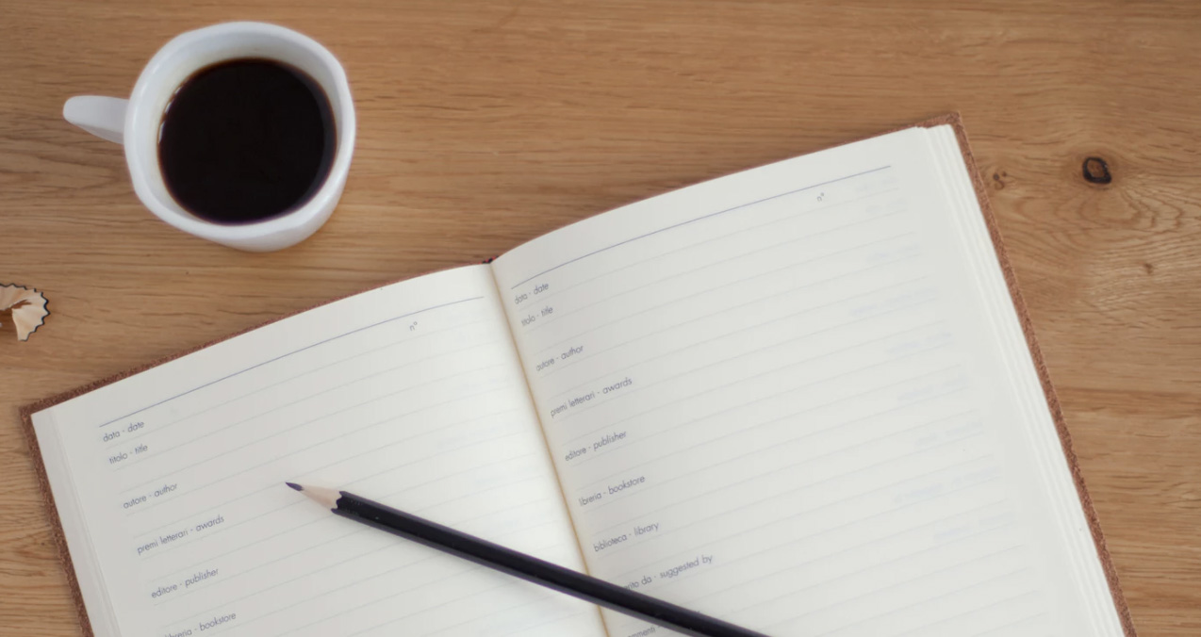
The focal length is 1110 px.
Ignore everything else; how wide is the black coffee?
5.0 centimetres
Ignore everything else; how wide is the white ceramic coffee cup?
5.9 centimetres
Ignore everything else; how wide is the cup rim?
6.0 centimetres
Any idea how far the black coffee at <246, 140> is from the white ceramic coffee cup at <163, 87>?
2.6 centimetres
